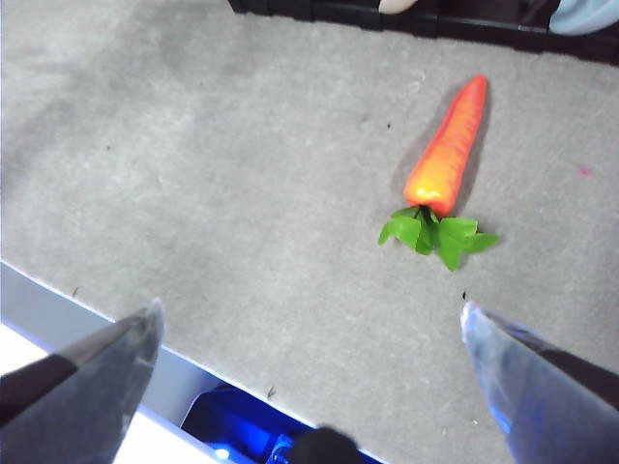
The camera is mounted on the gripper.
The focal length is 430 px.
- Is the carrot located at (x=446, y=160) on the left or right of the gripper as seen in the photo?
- Right
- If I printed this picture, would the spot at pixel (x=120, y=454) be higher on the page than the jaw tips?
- No
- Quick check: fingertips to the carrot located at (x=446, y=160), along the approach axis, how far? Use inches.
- 8.4 inches
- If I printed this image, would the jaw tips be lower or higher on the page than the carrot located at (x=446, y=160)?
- Lower
